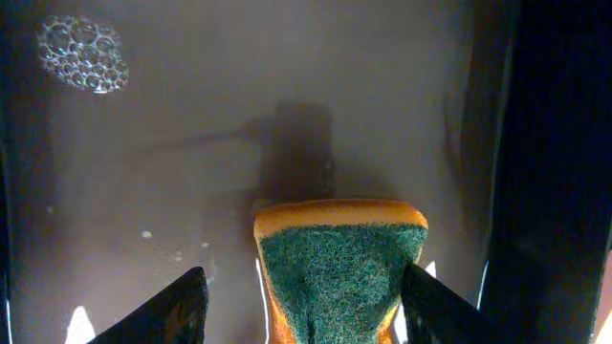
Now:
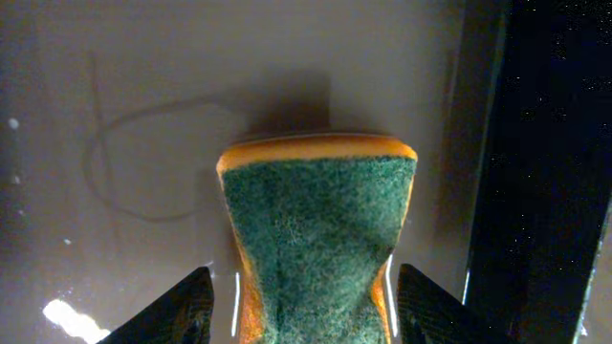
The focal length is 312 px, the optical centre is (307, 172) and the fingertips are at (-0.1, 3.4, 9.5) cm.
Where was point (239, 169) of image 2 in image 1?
[275, 237]
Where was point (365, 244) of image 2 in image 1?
[383, 302]
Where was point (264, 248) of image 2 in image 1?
[297, 303]
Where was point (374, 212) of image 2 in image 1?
[391, 275]
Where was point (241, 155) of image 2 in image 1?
[274, 220]
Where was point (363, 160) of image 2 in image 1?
[383, 228]
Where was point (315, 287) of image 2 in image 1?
[338, 340]
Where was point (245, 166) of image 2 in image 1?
[279, 233]
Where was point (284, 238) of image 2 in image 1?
[312, 293]
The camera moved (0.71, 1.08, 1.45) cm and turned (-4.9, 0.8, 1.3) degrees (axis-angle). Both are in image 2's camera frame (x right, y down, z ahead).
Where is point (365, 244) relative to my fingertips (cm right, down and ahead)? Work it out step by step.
In image 1: (383, 302)
Lens distortion: small, but there's too little parallax to triangulate reliably
Depth by eye: about 8.9 cm
Right of the camera = (x - centre x) * depth / focal length = (365 - 307) * 8.9 / 312 = 1.7 cm
Down from the camera = (y - centre y) * depth / focal length = (244 - 172) * 8.9 / 312 = 2.1 cm
From the fingertips = (right, down, depth) - fingertips = (1.7, 2.1, 8.9) - (-0.1, 3.4, 9.5) = (1.8, -1.3, -0.6) cm
Between the fingers? maybe
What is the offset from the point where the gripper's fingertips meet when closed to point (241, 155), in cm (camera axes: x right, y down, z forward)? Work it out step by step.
In image 1: (274, 220)
Lens distortion: small
Corrected for the turn = (274, 220) rotated by (4.9, -0.8, -1.3) degrees = (271, 194)
Shift in y = 194 - 155 = 39 px
Pixels from centre = 194 - 172 = 22 px
Depth = (focal length * move down - pixels from centre * move ahead) / shift = (312 * 1.08 - 22 * 1.45) / 39 = (336.96 - 31.9) / 39 = 305.06 / 39 = 7.8 cm
Right of the camera = (x - centre x) * depth / focal length = (241 - 307) * 7.8 / 312 = -1.6 cm
Down from the camera = (y - centre y) * depth / focal length = (155 - 172) * 7.8 / 312 = -0.4 cm
From the fingertips = (right, down, depth) - fingertips = (-1.6, -0.4, 7.8) - (-0.1, 3.4, 9.5) = (-1.5, -3.8, -1.7) cm
Between the fingers? no
